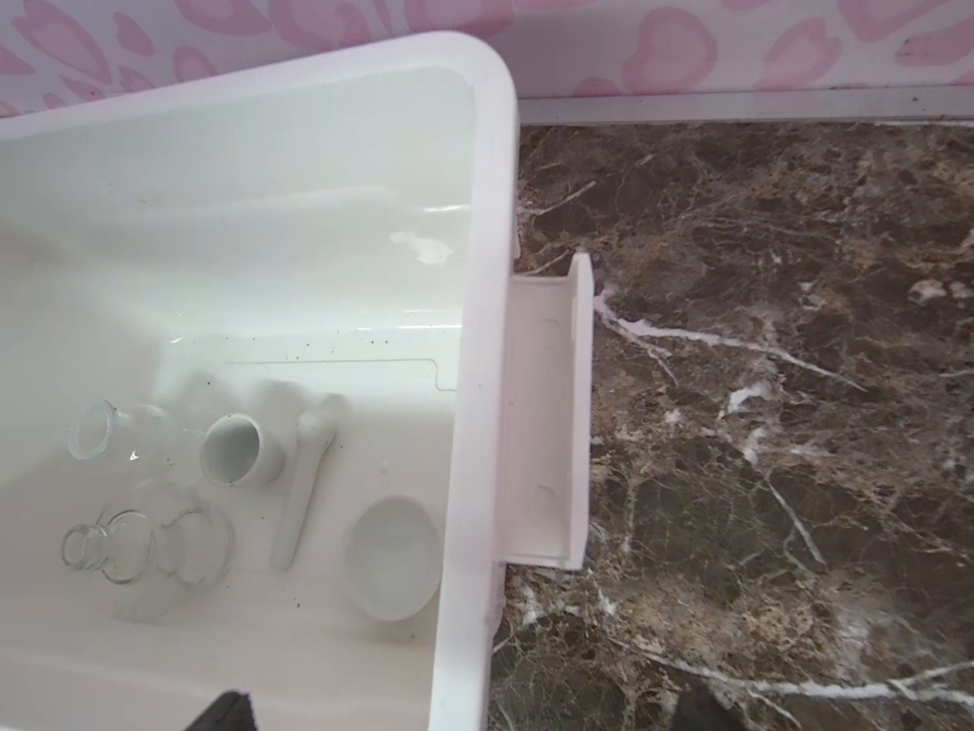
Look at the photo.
**If the pestle near [317, 424] were removed, would the number of items to the left of the gripper, from the camera's view, go down?**
Yes

**Judging by the camera image, is 'the gripper is not to the right of the white cup near [240, 447]' true or false?**
False

